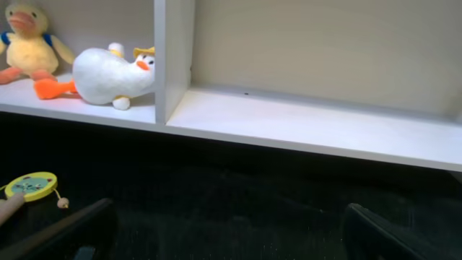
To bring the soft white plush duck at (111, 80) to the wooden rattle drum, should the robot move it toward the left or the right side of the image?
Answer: left
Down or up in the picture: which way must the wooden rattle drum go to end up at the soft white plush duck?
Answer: up
